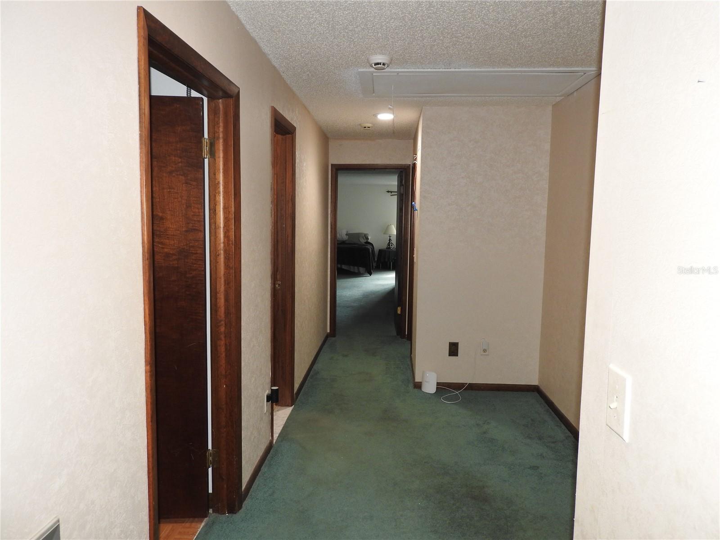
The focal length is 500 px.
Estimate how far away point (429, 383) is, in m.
4.236
